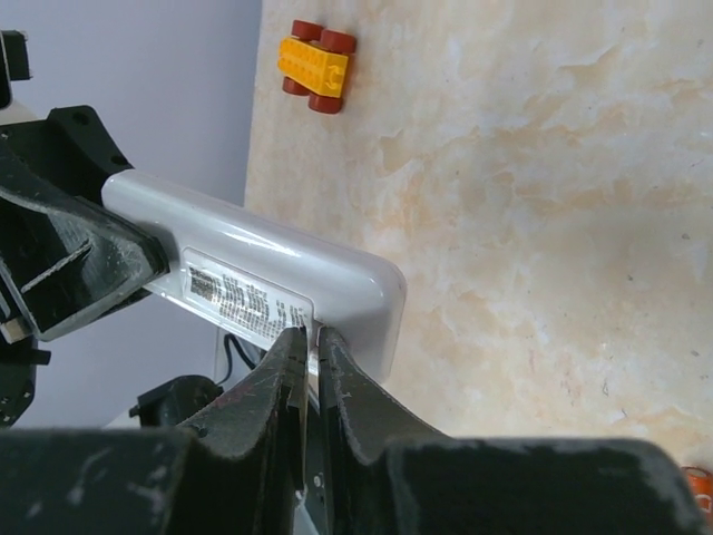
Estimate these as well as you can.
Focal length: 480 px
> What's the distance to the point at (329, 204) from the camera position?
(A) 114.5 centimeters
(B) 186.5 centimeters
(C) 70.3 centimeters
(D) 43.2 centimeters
(D)
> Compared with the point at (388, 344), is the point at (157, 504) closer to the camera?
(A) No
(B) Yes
(B)
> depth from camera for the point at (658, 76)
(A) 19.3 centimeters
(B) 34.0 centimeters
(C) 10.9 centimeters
(A)
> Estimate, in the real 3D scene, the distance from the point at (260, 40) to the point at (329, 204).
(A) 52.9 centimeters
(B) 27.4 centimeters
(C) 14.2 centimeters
(B)
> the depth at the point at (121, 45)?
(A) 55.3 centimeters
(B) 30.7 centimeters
(A)
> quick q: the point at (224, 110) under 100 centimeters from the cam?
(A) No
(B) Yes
(B)
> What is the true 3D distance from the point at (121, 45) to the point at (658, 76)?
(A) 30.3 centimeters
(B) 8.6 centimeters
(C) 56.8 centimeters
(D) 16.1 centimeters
(C)
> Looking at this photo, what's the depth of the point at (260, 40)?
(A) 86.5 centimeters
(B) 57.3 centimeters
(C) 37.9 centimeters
(B)
